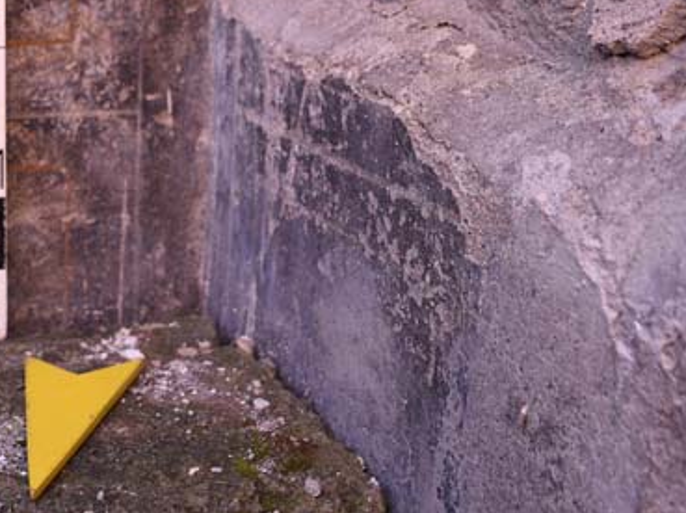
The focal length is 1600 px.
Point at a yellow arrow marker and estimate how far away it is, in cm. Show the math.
Position in the image: (67, 413)
Opposite edges: (26, 478), (118, 361)
Size in the image = √((118 - 26)² + (478 - 361)²) = 149 px
True size ≈ 9.2 cm
Distance = focal length × true size / size in the image = 1600 × 9.2 / 149 = 98.8 cm
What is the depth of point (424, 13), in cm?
92.3
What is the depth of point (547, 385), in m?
0.77
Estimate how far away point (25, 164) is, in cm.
111.3
